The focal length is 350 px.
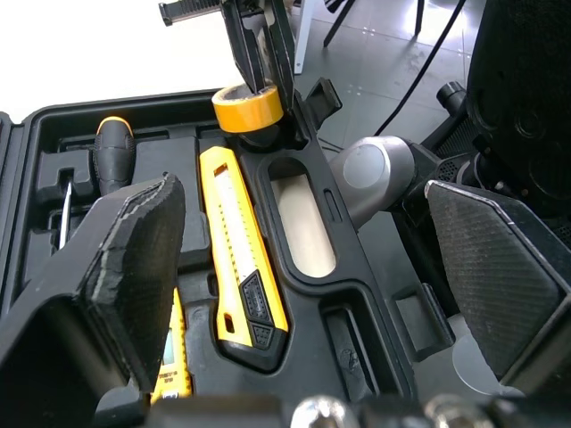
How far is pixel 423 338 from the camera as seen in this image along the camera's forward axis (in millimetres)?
176

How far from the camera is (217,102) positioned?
9.26 inches

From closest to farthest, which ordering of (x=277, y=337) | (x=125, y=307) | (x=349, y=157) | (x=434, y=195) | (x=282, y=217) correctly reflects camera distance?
(x=125, y=307) → (x=434, y=195) → (x=277, y=337) → (x=282, y=217) → (x=349, y=157)

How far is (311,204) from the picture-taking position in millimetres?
243

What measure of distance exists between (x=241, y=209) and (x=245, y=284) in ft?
0.17

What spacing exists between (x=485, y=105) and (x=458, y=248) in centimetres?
21.5

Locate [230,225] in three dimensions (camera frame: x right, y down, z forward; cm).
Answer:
(-3.4, 0.7, 21.6)

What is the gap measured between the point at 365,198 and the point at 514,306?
0.25m

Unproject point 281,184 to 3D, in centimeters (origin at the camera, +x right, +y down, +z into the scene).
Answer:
(-0.3, -2.1, 25.5)

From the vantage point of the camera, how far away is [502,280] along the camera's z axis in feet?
0.23

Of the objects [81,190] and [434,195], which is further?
[81,190]

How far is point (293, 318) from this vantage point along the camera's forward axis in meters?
0.19

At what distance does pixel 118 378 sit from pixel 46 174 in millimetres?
204

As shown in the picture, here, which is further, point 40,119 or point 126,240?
point 40,119

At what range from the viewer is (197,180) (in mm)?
235

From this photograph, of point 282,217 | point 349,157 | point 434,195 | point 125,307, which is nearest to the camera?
point 125,307

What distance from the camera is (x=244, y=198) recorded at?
23.0 centimetres

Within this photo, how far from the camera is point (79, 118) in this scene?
25.2cm

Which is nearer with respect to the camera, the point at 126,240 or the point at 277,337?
the point at 126,240

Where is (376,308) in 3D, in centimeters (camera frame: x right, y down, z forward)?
(5.0, 5.3, 19.2)

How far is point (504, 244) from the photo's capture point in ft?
0.23

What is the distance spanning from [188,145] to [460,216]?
0.20 meters

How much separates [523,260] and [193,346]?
15.8 centimetres
